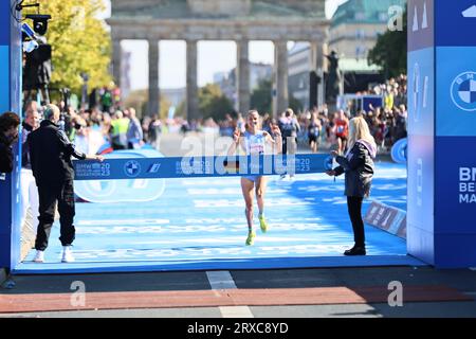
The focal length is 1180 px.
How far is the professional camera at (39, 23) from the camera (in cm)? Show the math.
Endpoints: (25, 17), (51, 17)
Real span: about 33.6 cm
Apparent span = 51 - 25 = 26 px
Depth = focal length * real span / apparent span = 1180 * 33.6 / 26 = 1524.9 cm
